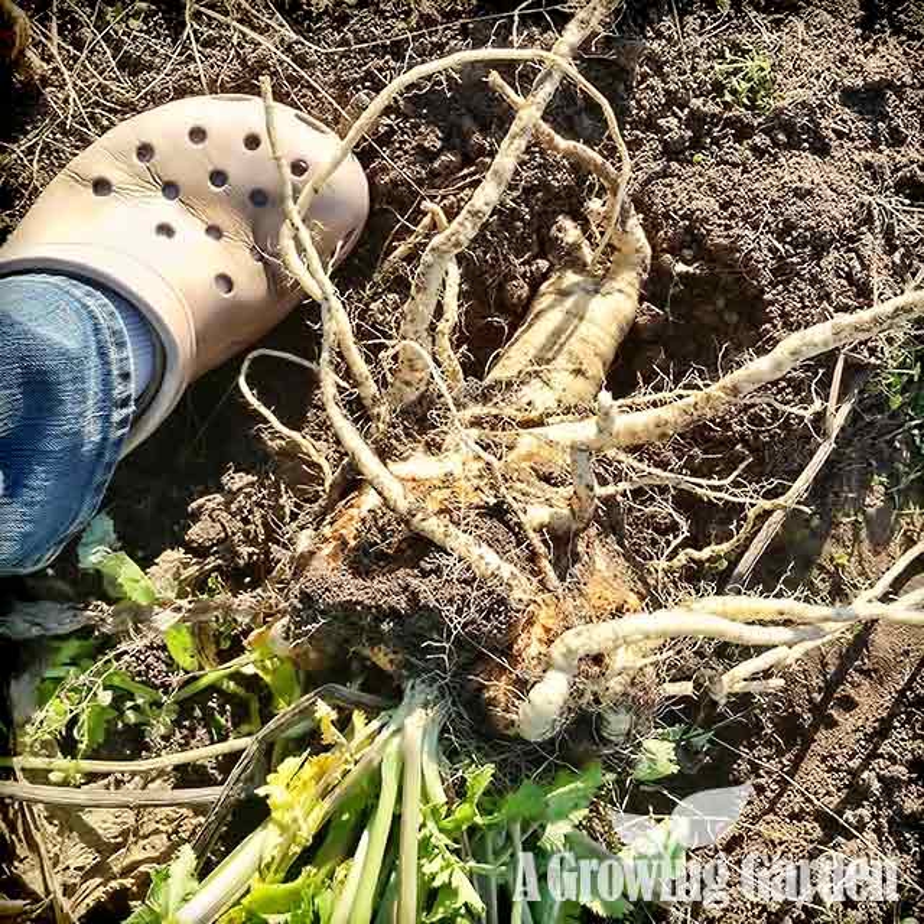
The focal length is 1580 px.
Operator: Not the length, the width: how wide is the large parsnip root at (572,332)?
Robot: Approximately 5.0 cm.
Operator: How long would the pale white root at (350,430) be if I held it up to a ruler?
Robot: Approximately 25.8 cm.
